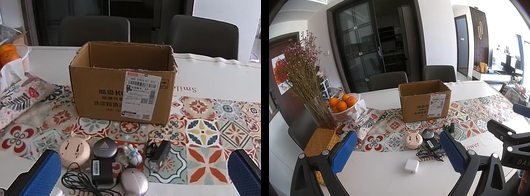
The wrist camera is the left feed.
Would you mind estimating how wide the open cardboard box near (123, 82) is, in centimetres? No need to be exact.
~24 centimetres
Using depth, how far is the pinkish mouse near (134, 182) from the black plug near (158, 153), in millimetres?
~86 millimetres
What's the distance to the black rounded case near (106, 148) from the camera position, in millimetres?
~407 millimetres
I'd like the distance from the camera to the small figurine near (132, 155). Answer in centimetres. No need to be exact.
~40 centimetres
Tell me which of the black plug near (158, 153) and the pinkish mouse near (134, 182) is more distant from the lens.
the black plug
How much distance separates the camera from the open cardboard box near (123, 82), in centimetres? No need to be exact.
~44 centimetres
